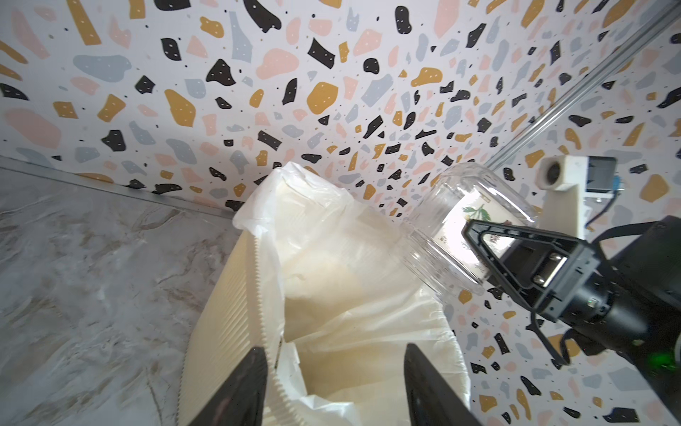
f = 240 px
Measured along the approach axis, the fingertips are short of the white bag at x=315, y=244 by 23 centimeters.
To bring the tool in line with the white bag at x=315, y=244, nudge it left.
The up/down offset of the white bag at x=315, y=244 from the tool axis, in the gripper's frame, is 10 centimeters down.
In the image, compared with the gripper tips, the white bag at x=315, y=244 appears higher.
